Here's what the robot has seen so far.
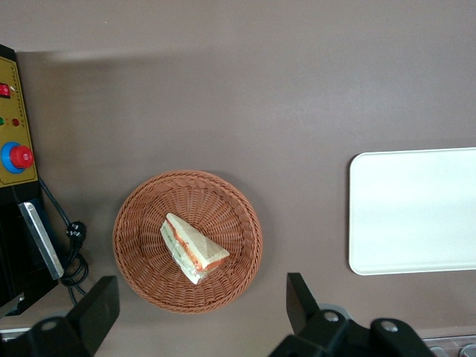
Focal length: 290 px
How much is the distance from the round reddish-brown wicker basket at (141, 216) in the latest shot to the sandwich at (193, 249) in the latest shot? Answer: Estimated: 15.1cm.
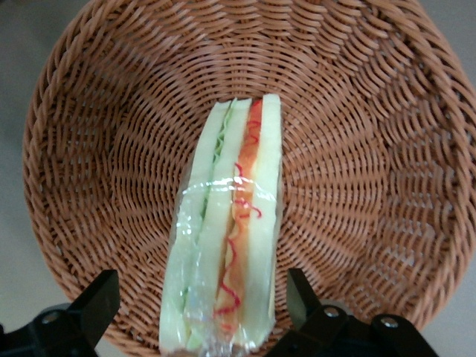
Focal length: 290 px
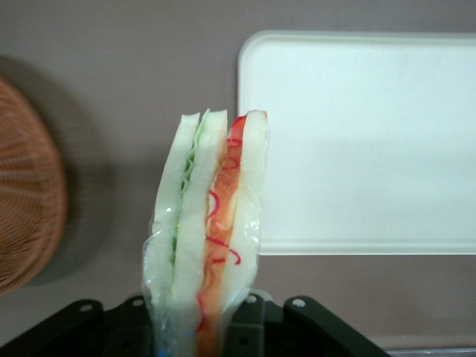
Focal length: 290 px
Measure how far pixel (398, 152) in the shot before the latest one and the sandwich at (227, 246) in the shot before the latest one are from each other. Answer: approx 14.0cm
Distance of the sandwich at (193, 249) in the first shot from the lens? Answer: That's 51.4cm.
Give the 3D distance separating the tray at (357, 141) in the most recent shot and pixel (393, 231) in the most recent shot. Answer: Looks like 13.4cm.
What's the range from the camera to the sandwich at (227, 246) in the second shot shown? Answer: Estimated at 13.6cm.
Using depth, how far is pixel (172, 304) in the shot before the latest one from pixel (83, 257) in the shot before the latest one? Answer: 12.8cm or so.
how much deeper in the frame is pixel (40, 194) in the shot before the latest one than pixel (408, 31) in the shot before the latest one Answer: 4.6cm more distance.
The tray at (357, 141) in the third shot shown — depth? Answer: Its depth is about 35.0cm.
